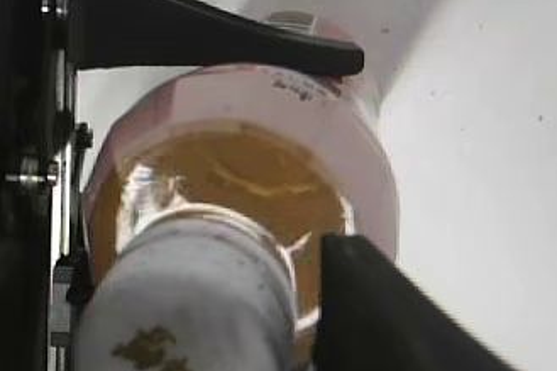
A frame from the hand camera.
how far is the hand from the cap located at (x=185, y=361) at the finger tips It measures 15 millimetres.
